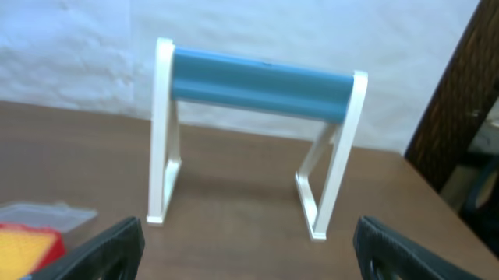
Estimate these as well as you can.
[request] What is the distance between the camera and the stand @ x=257, y=82? Answer in mm.
[reply] The depth is 360 mm.
[request] How far should you strafe to line up with the stand @ x=257, y=82? Answer in mm.
[reply] That's 8 mm right.
